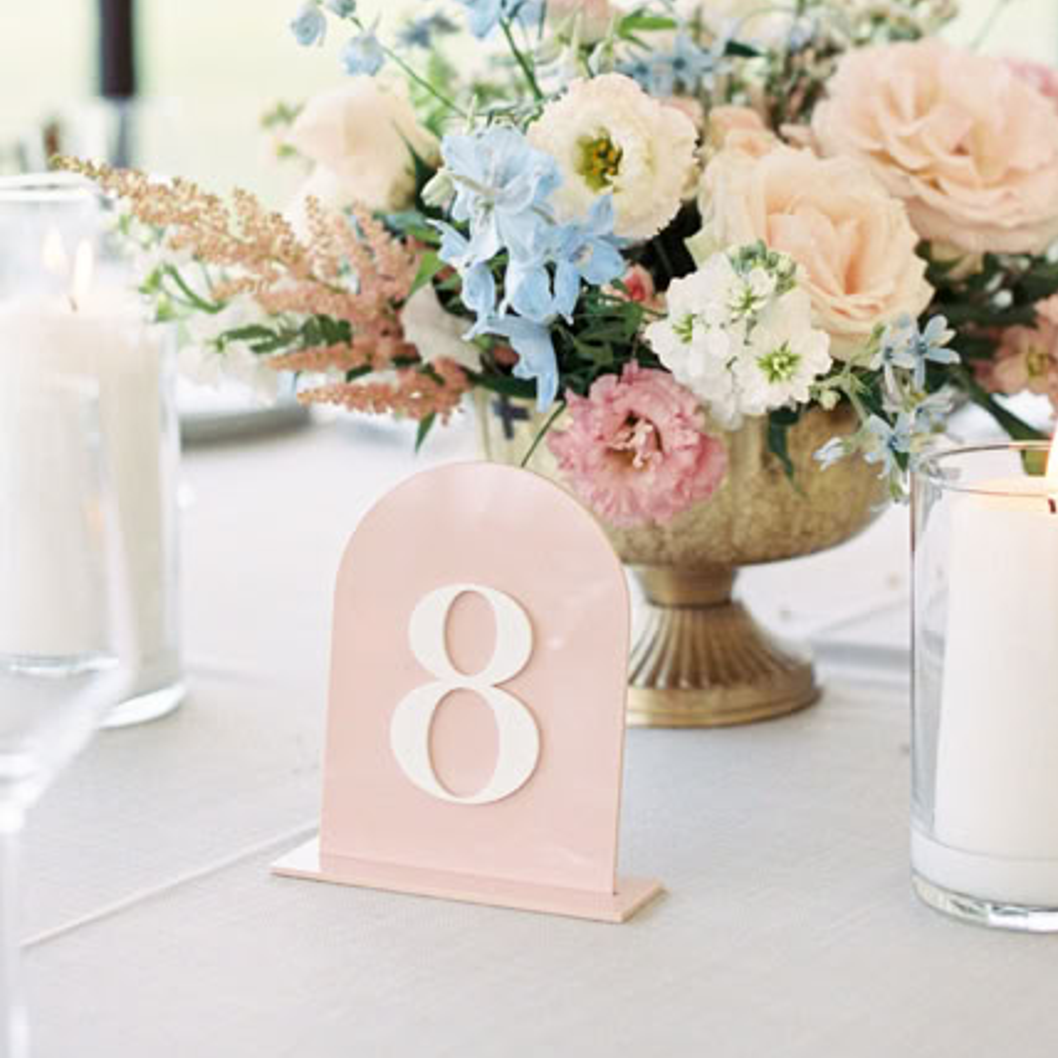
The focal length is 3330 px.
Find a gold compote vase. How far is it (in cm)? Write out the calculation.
Position in the image: (710, 557)
Edge pixels: (695, 725), (750, 418)
Apparent size = √((750 − 695)² + (725 − 418)²) = 312 px
True size ≈ 13.3 cm
Distance = focal length × true size ÷ apparent size = 3330 × 13.3 ÷ 312 = 142.0 cm
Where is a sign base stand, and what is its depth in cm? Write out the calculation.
Position in the image: (470, 886)
Edge pixels: (273, 866), (648, 901)
Apparent size = √((648 − 273)² + (901 − 866)²) = 377 px
True size ≈ 14.0 cm
Distance = focal length × true size ÷ apparent size = 3330 × 14.0 ÷ 377 = 123.7 cm
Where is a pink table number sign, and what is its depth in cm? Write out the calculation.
Position in the image: (478, 700)
Edge pixels: (473, 463), (478, 898)
Apparent size = √((478 − 473)² + (898 − 463)²) = 435 px
True size ≈ 16.4 cm
Distance = focal length × true size ÷ apparent size = 3330 × 16.4 ÷ 435 = 125.5 cm
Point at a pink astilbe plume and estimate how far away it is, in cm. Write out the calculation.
Position in the image: (300, 287)
Edge pixels: (67, 164), (463, 391)
Apparent size = √((463 − 67)² + (391 − 164)²) = 456 px
True size ≈ 18.7 cm
Distance = focal length × true size ÷ apparent size = 3330 × 18.7 ÷ 456 = 136.6 cm
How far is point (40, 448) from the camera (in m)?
1.12
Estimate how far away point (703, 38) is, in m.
1.46
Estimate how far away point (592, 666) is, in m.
1.24
